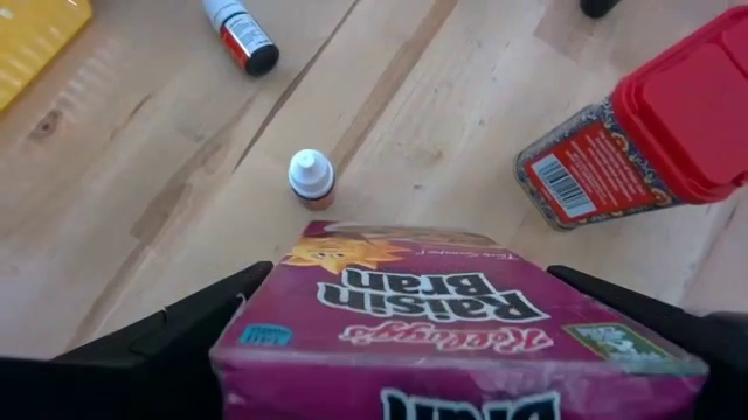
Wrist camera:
> To reach the yellow tray seen at (40, 22) from the image centre, should the gripper move towards or away from the image's left edge?
towards
> Ignoring the half of the frame that the part of the yellow tray seen at (40, 22) is missing from, which half remains to look at, right or left?
left
